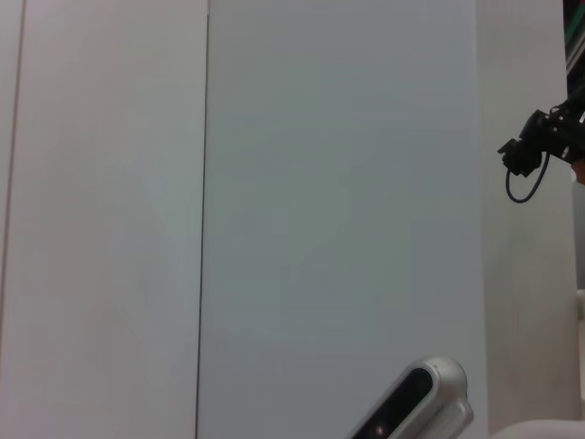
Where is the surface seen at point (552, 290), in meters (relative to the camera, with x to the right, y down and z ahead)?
(0.822, 0.226, 1.850)

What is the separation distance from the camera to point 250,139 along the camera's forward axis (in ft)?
2.821

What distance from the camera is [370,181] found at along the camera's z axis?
2.692ft

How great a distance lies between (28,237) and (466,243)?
549 millimetres

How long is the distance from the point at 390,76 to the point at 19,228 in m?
0.558

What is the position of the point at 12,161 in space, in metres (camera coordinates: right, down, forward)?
(-0.227, -0.047, 0.470)

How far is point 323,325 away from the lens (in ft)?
2.630

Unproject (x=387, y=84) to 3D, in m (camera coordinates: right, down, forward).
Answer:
(0.137, -0.194, 0.836)

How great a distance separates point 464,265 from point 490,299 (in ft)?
3.856

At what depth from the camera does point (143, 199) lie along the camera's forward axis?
2.237ft

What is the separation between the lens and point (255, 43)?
881 mm

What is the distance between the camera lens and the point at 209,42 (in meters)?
0.896

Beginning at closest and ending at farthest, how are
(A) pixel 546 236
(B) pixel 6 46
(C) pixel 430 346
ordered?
1. (B) pixel 6 46
2. (C) pixel 430 346
3. (A) pixel 546 236

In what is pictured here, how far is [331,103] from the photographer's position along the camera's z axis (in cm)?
84.6

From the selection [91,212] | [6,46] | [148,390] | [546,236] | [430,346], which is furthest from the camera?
[546,236]

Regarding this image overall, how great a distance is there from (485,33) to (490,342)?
1035 mm

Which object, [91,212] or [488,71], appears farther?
[488,71]

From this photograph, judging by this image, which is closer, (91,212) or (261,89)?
(91,212)

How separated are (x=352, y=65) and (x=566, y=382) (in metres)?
1.394

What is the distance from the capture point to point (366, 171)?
32.42 inches

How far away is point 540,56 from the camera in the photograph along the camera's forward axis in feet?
6.403

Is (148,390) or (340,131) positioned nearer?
(148,390)

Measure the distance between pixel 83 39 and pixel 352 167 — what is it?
401 mm
